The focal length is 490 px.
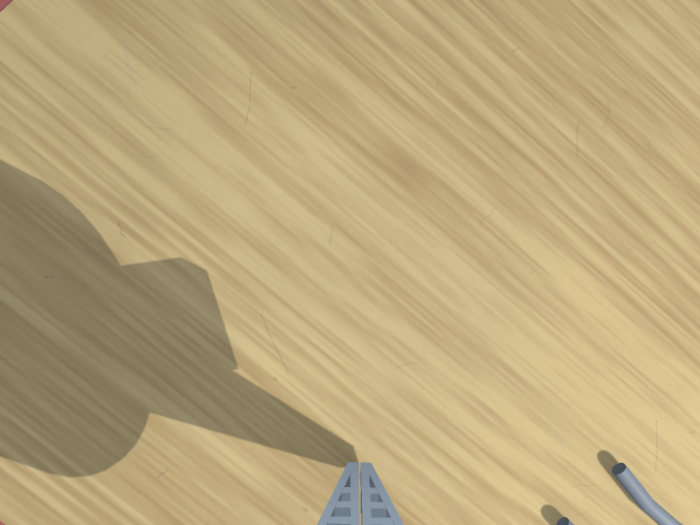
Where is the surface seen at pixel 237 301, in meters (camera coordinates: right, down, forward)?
(-0.035, 0.012, 0.153)

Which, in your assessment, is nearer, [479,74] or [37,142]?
[37,142]

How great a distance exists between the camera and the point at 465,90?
0.17m

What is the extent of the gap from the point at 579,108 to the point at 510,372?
0.10 m

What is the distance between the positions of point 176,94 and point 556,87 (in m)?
0.13

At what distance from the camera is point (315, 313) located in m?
0.16

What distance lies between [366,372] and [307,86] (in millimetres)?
95

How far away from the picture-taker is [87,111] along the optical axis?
0.496 feet

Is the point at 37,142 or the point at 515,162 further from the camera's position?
the point at 515,162

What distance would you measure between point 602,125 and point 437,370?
0.11m

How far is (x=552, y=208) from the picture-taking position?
171mm

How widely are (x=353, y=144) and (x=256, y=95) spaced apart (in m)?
0.04

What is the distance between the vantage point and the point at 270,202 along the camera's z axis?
15.7cm

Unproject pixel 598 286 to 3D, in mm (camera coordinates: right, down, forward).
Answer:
(87, 8, 171)

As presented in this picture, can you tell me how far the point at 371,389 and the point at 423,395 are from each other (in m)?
0.02

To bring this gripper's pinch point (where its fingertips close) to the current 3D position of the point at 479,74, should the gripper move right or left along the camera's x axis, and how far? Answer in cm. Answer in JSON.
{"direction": "right", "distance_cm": 4.2}

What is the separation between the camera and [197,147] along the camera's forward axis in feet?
0.51

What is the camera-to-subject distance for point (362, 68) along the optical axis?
165 millimetres

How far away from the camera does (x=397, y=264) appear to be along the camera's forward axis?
16.1cm

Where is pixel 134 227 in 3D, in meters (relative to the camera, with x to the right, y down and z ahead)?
(-0.066, -0.011, 0.150)

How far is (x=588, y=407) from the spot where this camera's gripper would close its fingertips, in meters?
0.08

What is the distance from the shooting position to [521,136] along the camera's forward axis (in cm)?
17.2

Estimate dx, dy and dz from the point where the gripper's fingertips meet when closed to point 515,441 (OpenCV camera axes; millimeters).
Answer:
(52, -4, 11)
